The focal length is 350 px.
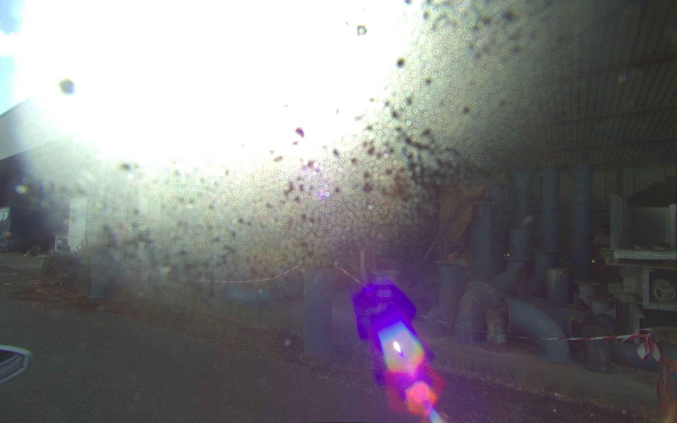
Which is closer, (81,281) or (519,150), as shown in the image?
(81,281)

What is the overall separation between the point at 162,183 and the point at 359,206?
40.3ft

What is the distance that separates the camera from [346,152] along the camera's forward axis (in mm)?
15011

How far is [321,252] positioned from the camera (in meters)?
8.50

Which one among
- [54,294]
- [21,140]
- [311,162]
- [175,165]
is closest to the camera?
[54,294]

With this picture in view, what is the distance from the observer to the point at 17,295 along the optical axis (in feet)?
23.3

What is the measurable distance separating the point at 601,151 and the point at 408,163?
7.42 m

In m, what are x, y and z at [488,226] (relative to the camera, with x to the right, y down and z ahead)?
(2.64, 0.15, 6.09)

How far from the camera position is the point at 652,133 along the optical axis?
11174 millimetres

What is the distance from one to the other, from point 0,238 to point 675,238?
978 inches

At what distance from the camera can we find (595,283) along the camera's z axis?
541 centimetres

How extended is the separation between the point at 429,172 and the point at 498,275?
11.9 meters

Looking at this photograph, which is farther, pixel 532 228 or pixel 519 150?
pixel 519 150

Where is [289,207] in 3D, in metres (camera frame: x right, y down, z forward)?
(-2.21, -0.43, 15.49)

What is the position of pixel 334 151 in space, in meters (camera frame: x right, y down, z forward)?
(-0.21, -2.85, 15.29)

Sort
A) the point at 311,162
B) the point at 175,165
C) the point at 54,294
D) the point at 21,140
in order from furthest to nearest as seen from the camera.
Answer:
the point at 175,165
the point at 311,162
the point at 21,140
the point at 54,294

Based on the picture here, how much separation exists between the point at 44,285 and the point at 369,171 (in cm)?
1410

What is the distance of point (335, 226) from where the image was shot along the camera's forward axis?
17.9 m

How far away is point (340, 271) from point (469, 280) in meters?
3.74

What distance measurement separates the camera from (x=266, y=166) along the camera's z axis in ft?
62.5

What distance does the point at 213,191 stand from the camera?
40.3 ft

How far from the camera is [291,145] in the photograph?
47.0ft

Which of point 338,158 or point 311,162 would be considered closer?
point 338,158
